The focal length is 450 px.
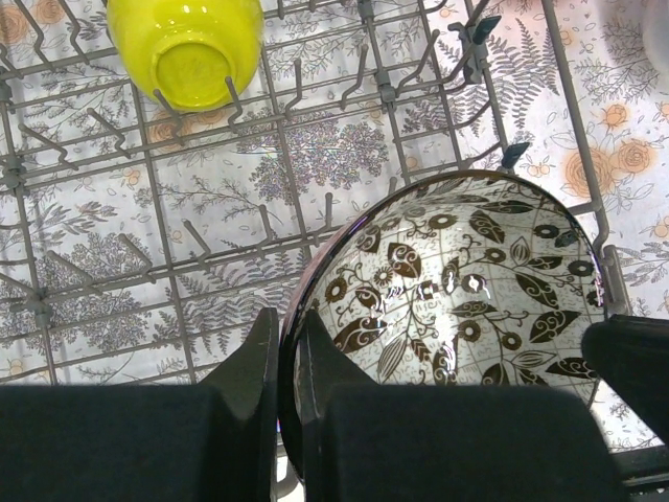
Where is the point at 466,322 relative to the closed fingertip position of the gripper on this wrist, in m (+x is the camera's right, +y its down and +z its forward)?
(0.063, 0.007, 0.026)

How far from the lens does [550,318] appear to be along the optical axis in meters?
0.168

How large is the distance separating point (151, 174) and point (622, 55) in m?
0.418

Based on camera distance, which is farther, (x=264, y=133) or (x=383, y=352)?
(x=264, y=133)

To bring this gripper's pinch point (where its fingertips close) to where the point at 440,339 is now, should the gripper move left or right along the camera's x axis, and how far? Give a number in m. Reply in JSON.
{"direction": "right", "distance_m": 0.053}

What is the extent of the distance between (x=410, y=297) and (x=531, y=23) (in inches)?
14.06

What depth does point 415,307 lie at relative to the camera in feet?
0.561

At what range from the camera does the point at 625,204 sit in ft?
1.322

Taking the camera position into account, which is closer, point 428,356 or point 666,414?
point 666,414

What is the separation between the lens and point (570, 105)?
9.48 inches

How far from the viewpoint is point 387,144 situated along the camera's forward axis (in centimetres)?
39.6

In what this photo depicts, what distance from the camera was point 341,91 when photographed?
398mm

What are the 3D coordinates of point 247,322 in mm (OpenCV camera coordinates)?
(-75, 61, 378)

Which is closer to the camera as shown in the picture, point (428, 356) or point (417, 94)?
point (428, 356)

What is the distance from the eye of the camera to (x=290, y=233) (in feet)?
1.263

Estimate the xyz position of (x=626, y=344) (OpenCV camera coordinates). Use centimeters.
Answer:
(6.9, 2.2, 11.1)

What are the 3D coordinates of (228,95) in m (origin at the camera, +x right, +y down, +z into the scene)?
(-0.079, -0.115, 0.329)

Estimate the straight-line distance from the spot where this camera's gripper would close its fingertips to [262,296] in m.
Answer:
0.237

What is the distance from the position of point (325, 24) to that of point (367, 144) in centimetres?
11.6

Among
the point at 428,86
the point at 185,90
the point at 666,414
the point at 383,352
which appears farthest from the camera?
the point at 428,86

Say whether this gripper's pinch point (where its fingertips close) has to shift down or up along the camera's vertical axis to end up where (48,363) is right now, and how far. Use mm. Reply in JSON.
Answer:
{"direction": "down", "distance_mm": 69}

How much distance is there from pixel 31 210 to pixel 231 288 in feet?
0.626

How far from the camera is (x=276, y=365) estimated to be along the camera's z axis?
0.095 metres

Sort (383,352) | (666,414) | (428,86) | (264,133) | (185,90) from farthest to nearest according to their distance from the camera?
(264,133) → (428,86) → (185,90) → (383,352) → (666,414)

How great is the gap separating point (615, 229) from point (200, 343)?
0.368 meters

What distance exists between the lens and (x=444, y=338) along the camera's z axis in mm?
173

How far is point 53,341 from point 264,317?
331mm
